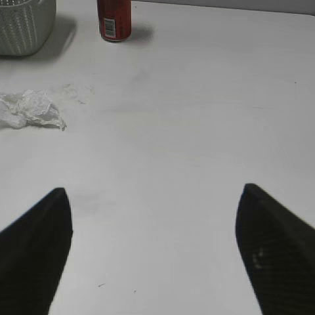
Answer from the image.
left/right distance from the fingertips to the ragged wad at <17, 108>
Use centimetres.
17.7 left

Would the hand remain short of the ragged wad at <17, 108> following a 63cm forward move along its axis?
No.

